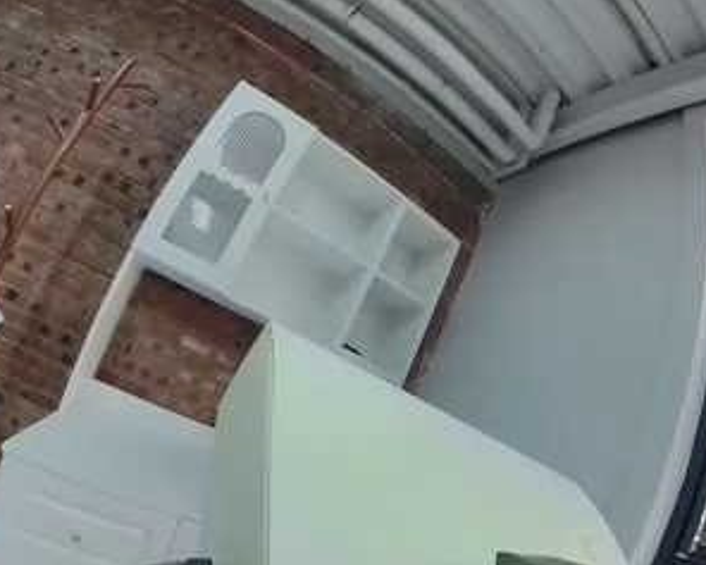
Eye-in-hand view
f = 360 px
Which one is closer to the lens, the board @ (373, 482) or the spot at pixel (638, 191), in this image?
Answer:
board @ (373, 482)
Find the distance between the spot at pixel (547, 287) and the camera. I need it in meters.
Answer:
1.400
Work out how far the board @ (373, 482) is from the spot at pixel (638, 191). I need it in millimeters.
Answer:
1704
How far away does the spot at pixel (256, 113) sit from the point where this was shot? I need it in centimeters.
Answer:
118.5
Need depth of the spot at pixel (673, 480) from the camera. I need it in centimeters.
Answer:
69.0
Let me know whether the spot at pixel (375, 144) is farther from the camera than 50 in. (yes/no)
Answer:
yes
